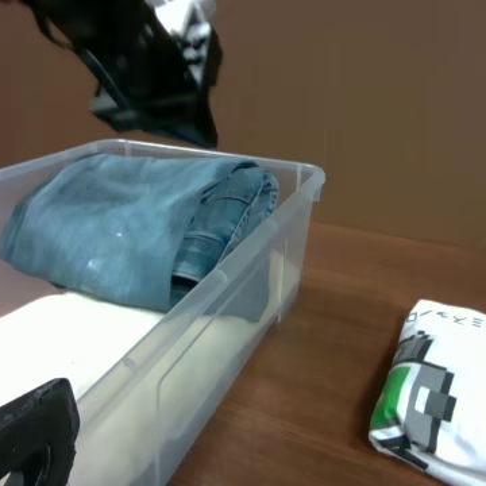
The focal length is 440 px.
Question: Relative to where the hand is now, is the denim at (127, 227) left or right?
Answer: left

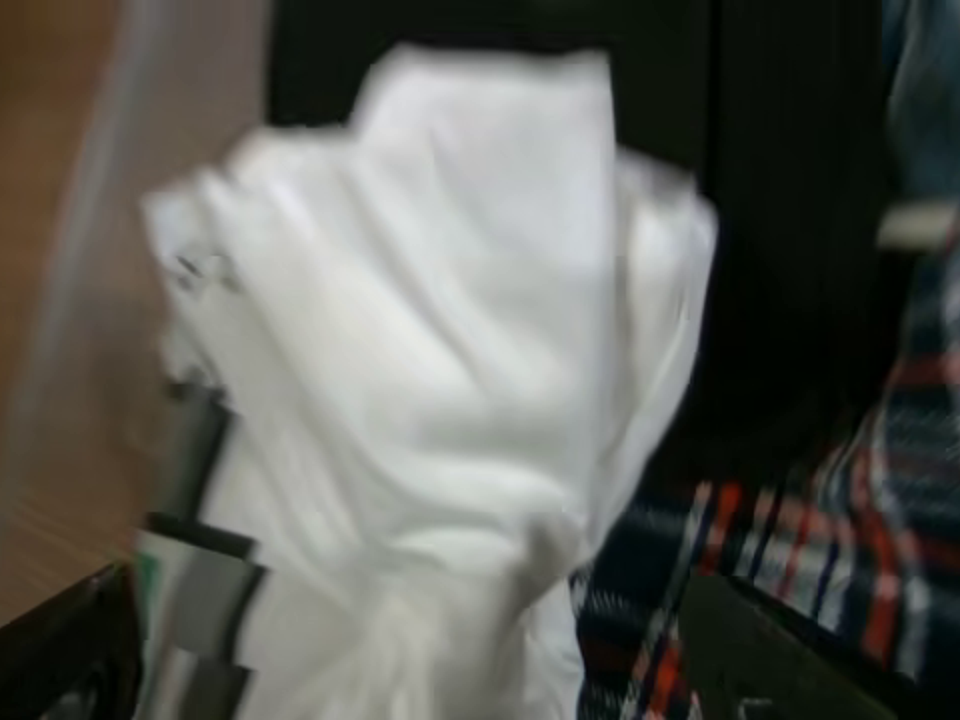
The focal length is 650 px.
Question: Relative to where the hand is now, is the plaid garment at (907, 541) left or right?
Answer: right

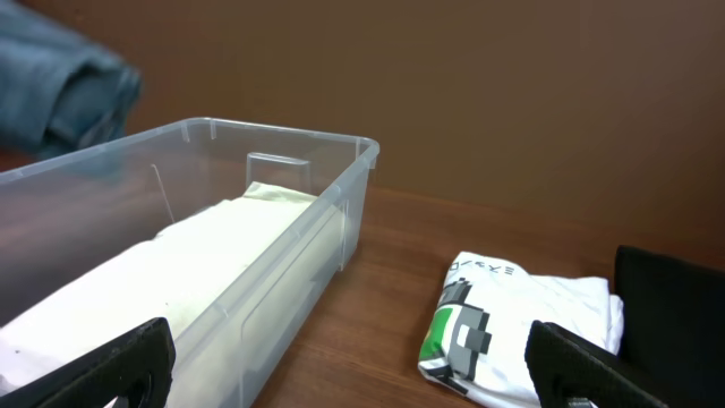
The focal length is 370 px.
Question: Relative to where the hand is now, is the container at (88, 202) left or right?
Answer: left

